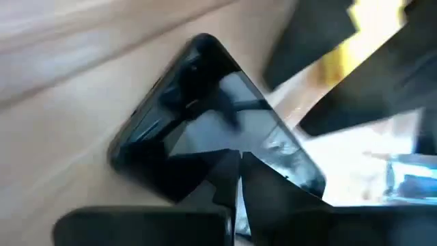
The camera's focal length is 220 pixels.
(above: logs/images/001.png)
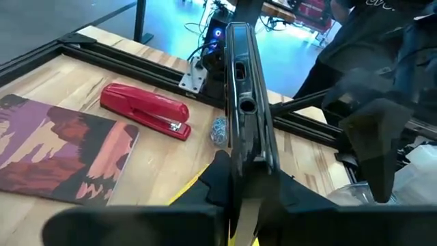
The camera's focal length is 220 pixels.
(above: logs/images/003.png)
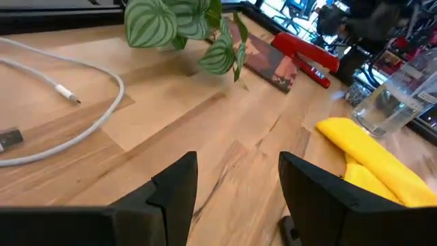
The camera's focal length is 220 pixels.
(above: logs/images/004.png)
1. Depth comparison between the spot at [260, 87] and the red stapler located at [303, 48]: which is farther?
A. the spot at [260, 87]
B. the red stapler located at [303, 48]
B
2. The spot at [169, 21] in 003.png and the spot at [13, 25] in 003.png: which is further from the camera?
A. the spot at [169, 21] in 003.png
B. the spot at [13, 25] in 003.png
A
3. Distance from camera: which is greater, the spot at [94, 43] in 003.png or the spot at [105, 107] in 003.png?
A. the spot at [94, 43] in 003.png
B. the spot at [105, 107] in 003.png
A
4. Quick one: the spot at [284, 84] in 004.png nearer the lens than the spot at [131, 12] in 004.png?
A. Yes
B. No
B
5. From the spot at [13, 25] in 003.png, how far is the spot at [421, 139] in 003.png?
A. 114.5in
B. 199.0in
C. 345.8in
A
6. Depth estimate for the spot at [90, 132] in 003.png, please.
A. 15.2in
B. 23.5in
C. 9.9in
A
